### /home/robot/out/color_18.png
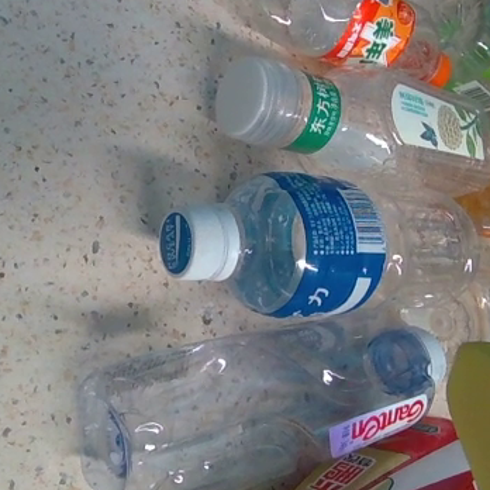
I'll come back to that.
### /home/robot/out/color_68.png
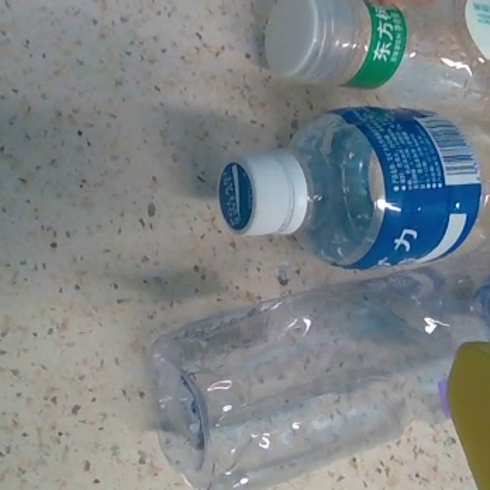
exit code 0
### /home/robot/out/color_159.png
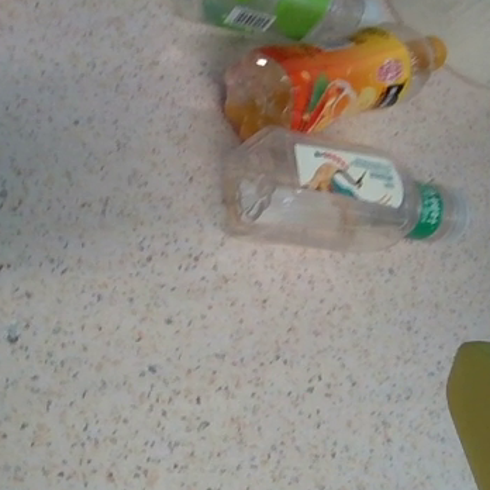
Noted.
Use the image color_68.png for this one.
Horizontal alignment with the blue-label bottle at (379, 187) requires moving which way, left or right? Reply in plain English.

Looks like right.

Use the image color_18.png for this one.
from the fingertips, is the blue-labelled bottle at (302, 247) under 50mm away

no

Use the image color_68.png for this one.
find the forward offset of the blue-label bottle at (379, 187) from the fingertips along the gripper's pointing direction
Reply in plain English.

Close to 98mm.

